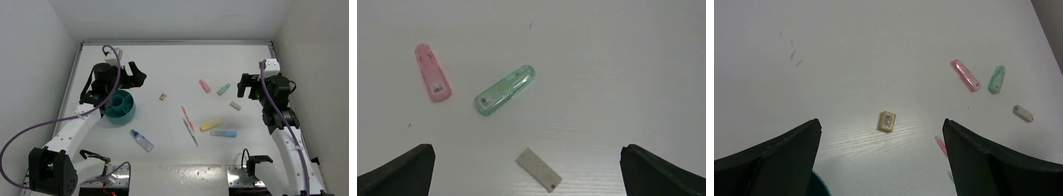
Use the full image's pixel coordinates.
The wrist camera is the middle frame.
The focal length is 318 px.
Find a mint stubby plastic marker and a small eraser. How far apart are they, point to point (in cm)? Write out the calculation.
Mint stubby plastic marker: at (505, 90), depth ≈ 38.8 cm
Small eraser: at (539, 170), depth ≈ 35.9 cm
Offset in the image plane ≈ 10.1 cm
Depth offset = 38.8 − 35.9 = 2.9 cm
Straight-line distance = √(offset in the image plane² + depth offset²) = √(10.1² + 2.9²) = 10.5 cm
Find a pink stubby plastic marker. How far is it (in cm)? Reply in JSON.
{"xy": [432, 71], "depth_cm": 40.0}
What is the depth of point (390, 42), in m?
0.426
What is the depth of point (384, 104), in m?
0.397
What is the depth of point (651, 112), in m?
0.380
